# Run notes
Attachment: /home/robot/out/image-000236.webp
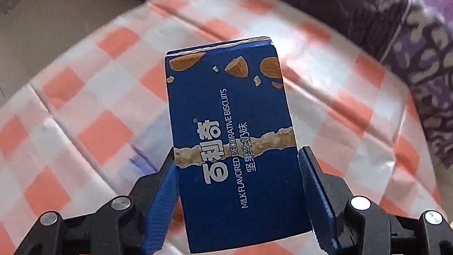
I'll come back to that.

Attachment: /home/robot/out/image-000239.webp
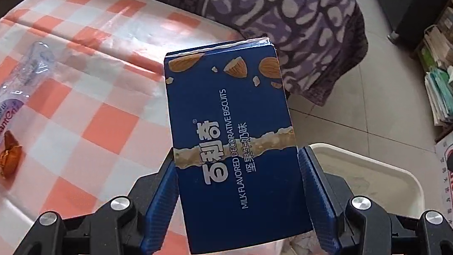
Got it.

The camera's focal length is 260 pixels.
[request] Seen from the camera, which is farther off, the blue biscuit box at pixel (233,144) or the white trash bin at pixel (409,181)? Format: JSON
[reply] {"value": "white trash bin"}
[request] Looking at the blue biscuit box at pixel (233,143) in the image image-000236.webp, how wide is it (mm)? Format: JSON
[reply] {"value_mm": 55}
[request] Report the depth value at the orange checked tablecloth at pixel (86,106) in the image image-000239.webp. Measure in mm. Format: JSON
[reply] {"value_mm": 293}
